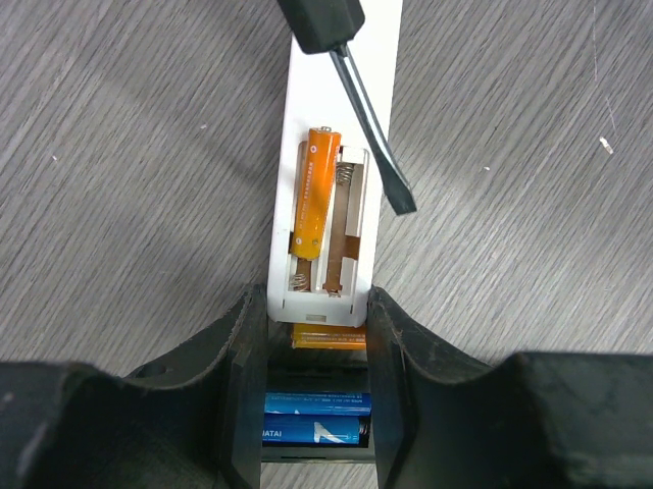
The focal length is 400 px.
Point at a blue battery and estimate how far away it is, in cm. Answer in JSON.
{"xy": [282, 428], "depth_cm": 14.5}
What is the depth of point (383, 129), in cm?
13.5
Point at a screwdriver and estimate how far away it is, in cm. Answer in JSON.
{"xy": [322, 24], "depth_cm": 7.2}
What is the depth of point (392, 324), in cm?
10.3
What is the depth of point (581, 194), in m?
0.167
